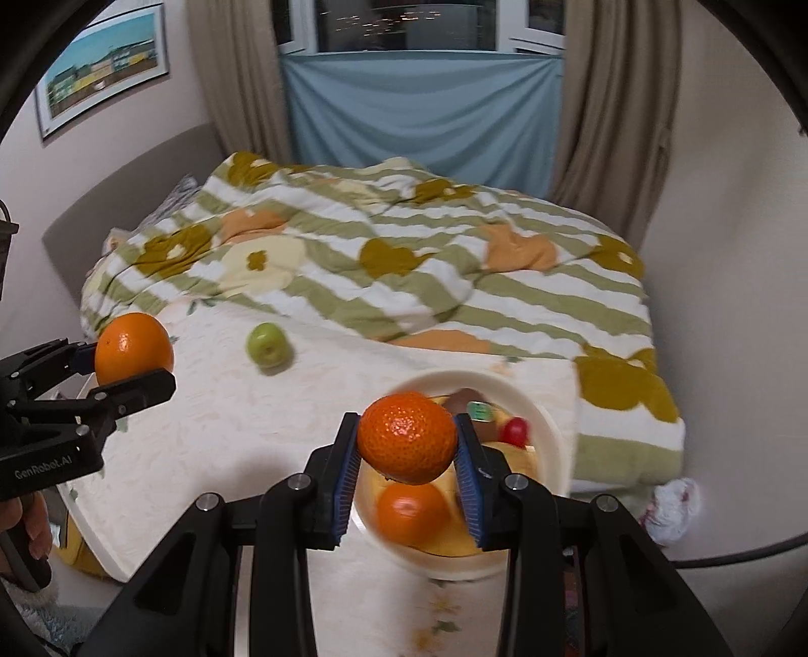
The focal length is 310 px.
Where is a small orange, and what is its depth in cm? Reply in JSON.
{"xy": [405, 434], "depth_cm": 10.3}
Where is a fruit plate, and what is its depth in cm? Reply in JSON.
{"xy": [554, 464], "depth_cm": 24.4}
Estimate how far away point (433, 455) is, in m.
0.102
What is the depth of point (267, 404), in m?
0.325
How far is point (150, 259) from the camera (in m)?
0.793
